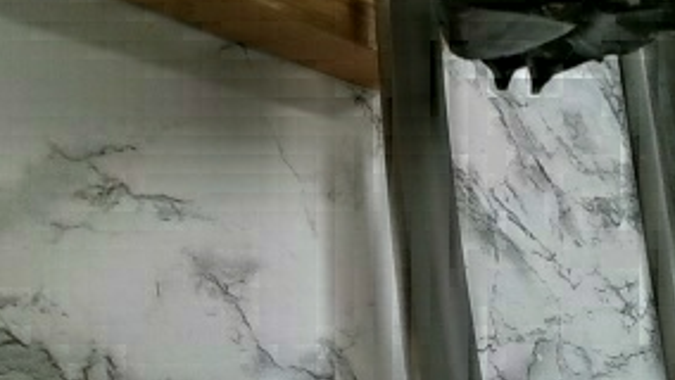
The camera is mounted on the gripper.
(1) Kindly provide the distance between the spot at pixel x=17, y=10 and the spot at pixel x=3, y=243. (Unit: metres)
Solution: approximately 0.052 m
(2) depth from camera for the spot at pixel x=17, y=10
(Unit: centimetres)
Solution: approximately 16.7 cm
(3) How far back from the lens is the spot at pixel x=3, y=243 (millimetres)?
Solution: approximately 155 mm
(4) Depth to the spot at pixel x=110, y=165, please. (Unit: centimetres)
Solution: approximately 17.2 cm
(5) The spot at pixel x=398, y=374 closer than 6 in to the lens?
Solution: no
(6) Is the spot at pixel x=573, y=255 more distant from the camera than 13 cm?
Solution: yes
